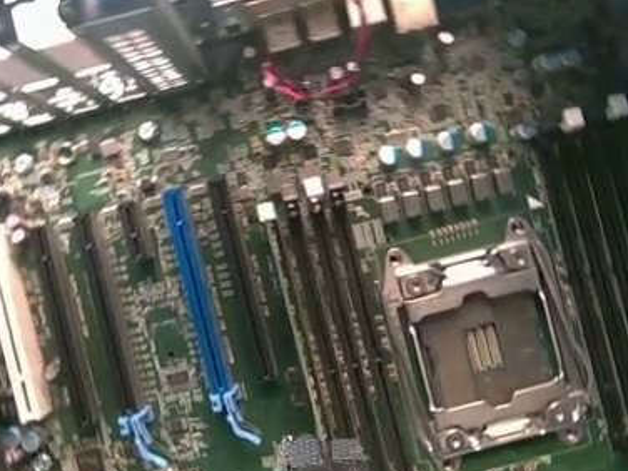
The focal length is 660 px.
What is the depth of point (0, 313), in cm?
28.5
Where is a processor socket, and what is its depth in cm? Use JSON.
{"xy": [485, 363], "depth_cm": 29.2}
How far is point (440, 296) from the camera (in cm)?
28.7
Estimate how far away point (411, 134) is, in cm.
29.8
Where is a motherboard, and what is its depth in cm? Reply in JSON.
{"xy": [224, 288], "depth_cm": 29.8}
